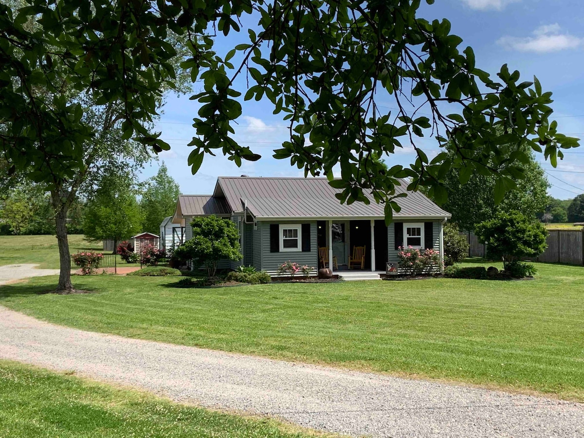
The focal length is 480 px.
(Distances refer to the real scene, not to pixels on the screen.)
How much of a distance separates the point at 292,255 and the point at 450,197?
17.8m

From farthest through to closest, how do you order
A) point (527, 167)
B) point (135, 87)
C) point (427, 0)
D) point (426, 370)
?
point (527, 167) → point (426, 370) → point (135, 87) → point (427, 0)

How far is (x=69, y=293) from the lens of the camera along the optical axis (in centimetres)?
1612

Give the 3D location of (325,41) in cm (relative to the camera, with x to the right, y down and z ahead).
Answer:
(21, -110, 300)

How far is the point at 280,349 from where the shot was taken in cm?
775

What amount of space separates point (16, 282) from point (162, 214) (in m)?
27.6

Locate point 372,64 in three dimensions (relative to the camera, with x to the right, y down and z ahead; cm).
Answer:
(49, -95, 298)

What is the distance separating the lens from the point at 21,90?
312 centimetres

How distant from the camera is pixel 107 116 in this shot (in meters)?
15.9

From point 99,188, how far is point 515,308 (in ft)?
42.6

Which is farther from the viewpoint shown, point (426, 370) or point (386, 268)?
point (386, 268)

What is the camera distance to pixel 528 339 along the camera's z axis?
841 centimetres

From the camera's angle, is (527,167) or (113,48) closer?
(113,48)

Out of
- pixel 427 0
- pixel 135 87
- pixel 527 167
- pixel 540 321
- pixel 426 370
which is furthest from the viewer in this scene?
pixel 527 167

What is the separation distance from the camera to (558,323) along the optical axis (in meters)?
9.89

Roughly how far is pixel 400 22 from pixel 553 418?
14.4 feet

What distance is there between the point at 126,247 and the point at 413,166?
35.7 meters

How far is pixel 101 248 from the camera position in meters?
51.7

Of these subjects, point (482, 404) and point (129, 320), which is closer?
point (482, 404)

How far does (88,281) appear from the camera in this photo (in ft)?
65.8

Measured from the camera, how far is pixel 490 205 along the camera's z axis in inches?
1231

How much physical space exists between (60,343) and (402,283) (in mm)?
12377

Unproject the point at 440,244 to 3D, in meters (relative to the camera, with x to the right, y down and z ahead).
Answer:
(6.43, 1.09, 21.02)
